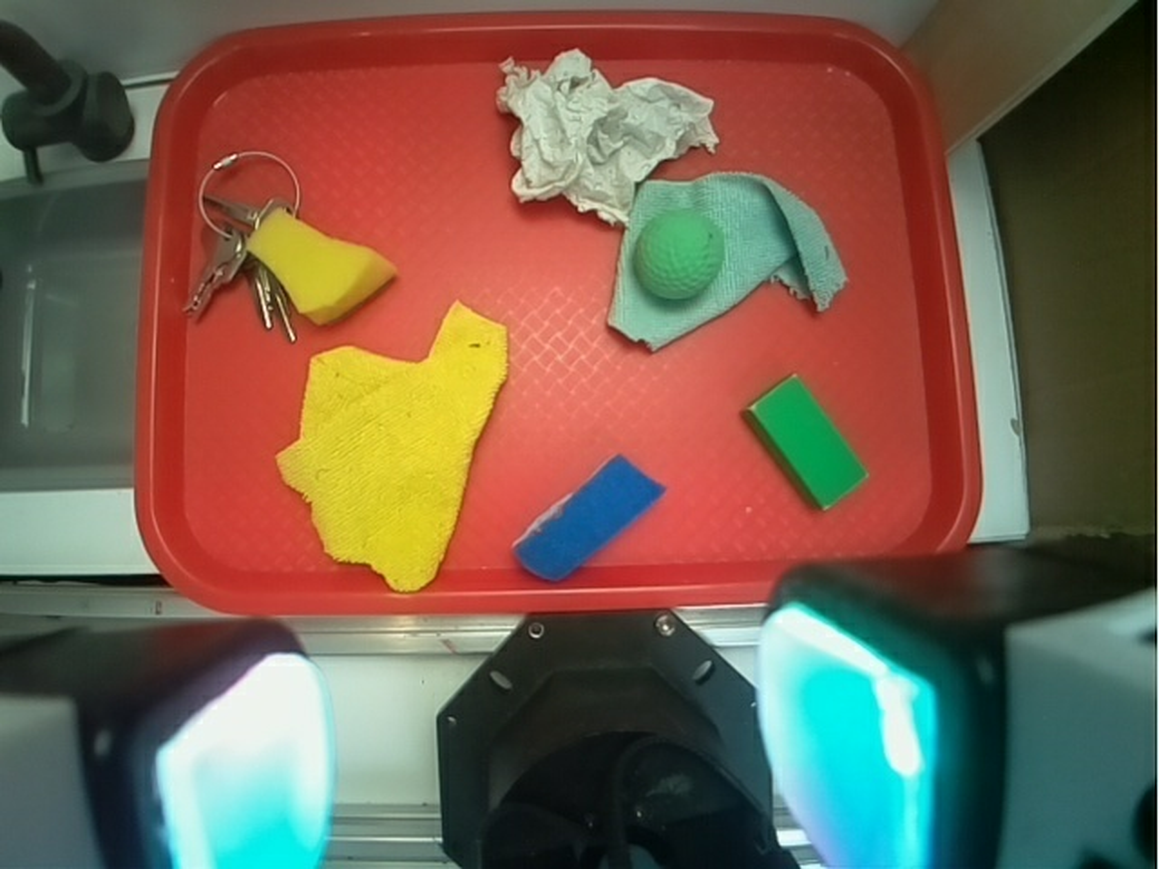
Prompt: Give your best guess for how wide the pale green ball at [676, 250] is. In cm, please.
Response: Probably around 3.8 cm.

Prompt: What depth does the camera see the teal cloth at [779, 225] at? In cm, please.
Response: It's 28.5 cm away.

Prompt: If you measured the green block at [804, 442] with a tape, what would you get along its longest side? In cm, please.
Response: 6.2 cm end to end.

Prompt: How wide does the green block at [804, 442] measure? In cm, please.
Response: It's about 3.2 cm across.

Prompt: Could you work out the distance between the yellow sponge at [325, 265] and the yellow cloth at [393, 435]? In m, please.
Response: About 0.084 m.

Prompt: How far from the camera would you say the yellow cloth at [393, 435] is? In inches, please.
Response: 11.2 in.

